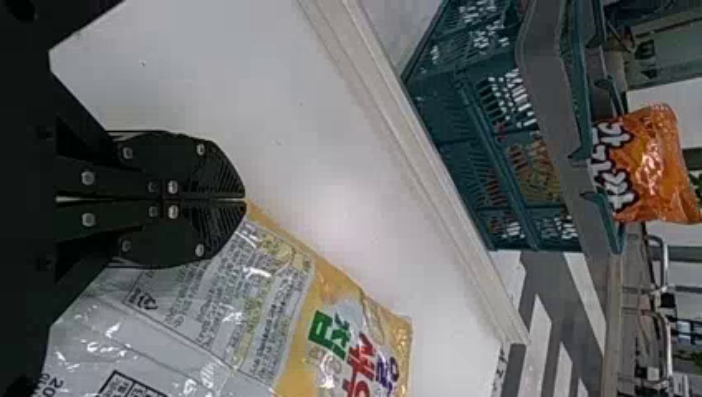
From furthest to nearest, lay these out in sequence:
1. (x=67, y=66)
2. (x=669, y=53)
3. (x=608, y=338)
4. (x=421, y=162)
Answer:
(x=669, y=53) > (x=608, y=338) > (x=421, y=162) > (x=67, y=66)

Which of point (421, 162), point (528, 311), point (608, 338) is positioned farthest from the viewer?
point (608, 338)

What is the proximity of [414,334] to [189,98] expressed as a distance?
0.31 m

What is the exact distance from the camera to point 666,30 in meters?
7.42

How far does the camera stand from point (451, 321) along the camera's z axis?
0.44 m

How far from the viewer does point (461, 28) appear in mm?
386

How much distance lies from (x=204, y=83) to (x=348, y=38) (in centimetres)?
12.7

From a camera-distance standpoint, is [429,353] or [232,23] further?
[429,353]

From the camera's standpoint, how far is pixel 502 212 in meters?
0.45

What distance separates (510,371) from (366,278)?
8.970 feet

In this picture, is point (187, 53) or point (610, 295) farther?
point (610, 295)

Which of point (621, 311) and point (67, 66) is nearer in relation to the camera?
point (67, 66)

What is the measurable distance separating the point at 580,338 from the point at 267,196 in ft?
16.56

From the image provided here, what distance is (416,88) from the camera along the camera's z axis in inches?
14.28

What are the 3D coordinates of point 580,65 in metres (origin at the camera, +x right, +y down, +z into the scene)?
(0.173, -0.102, 0.275)

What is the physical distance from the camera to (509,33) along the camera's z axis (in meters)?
0.33

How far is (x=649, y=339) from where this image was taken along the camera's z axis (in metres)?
7.71

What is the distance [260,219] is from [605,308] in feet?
22.47

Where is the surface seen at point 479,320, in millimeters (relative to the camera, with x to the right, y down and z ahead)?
(169, 170, 493)

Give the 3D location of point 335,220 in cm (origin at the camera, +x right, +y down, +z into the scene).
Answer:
(-1.8, 2.0, 30.2)

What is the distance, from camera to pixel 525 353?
2796 mm

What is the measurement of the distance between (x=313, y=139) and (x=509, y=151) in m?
0.21

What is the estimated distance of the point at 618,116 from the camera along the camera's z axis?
0.48 m
